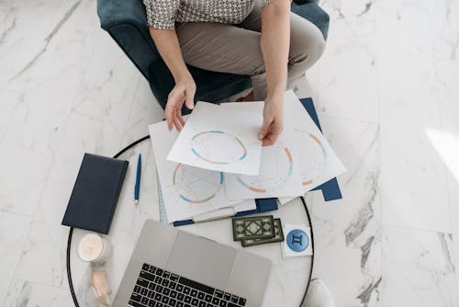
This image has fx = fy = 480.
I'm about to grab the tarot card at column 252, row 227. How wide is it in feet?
About 0.2 ft.
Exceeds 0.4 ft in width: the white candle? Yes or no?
No.
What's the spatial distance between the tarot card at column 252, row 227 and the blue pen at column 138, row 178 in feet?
About 1.2 ft.
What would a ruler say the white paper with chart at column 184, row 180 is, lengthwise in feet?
About 1.0 ft.
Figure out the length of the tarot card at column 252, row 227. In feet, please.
About 0.4 ft.
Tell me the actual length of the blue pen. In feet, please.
About 0.5 ft.
